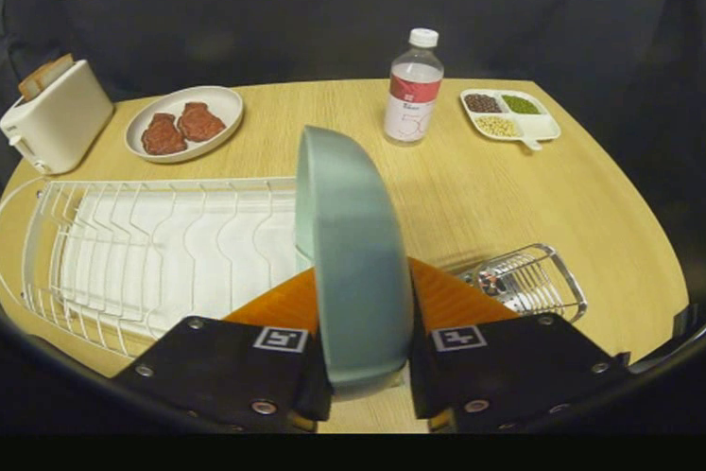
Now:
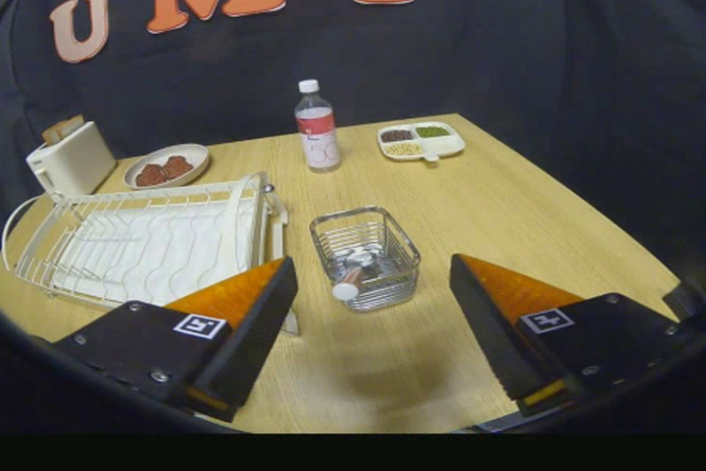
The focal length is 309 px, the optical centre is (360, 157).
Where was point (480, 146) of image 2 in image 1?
[570, 133]
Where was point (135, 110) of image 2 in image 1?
[145, 40]
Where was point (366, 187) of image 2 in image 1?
[462, 175]
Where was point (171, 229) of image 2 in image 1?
[214, 229]
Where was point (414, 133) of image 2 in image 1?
[502, 104]
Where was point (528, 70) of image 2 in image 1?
[608, 53]
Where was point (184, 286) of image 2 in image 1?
hidden
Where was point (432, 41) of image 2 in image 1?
[530, 0]
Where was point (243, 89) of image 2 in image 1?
[293, 20]
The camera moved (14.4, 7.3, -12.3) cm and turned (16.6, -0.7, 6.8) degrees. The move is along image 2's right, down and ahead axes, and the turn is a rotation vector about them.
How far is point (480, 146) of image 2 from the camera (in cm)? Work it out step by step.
Match in image 1: (570, 133)
Lens distortion: too large to triangulate
Depth ≈ 59.1 cm
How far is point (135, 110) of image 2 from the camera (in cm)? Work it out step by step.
Match in image 1: (145, 40)
Lens distortion: too large to triangulate
Depth ≈ 68.0 cm
